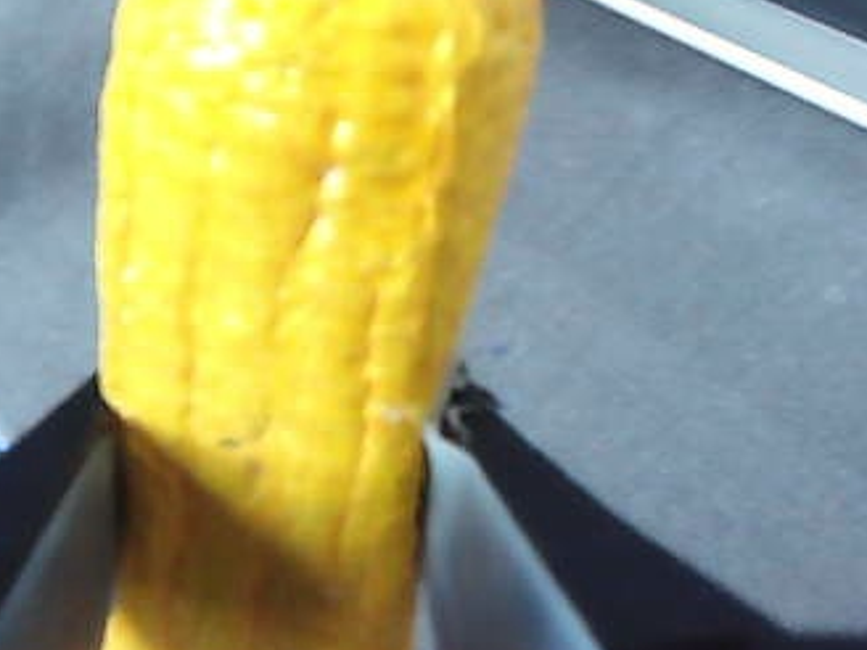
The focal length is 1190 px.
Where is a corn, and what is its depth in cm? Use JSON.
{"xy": [326, 33], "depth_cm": 9.5}
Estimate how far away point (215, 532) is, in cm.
11.1
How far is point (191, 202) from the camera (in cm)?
10.1
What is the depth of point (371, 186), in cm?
9.8
